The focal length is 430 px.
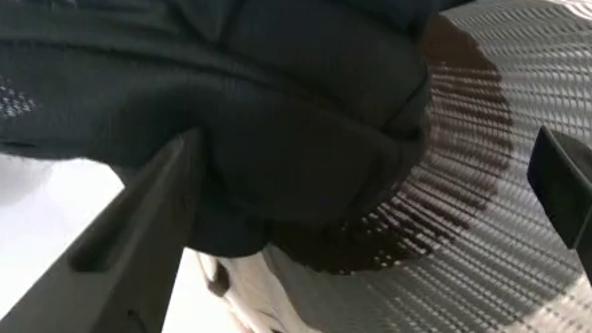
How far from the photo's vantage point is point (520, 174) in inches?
20.99

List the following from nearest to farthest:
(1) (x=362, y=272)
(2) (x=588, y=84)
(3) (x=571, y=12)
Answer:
(3) (x=571, y=12) < (2) (x=588, y=84) < (1) (x=362, y=272)

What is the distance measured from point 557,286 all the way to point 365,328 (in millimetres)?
226

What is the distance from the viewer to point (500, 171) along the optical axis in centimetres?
55.3

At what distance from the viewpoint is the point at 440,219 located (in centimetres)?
57.7

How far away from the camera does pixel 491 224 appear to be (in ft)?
1.765

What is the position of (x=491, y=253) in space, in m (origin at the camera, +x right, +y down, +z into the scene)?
(0.237, 0.106, 0.507)

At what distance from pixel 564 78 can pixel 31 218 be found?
593 mm

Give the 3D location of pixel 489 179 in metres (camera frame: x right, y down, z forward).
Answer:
(0.261, 0.018, 0.561)

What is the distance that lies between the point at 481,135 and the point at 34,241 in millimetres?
559

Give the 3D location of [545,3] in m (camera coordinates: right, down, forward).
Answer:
(0.207, -0.135, 0.334)

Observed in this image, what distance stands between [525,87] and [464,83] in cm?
8.3

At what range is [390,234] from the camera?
0.575m

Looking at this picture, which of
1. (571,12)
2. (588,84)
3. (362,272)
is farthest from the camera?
(362,272)

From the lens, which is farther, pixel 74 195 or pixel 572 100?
pixel 74 195

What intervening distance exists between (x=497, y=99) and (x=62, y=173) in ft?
1.699

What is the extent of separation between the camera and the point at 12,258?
0.511m

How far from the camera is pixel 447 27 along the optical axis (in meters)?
0.467

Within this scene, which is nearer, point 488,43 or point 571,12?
point 571,12

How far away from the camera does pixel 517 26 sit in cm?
39.0

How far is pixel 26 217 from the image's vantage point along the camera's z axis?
504mm

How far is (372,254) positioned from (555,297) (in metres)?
0.207
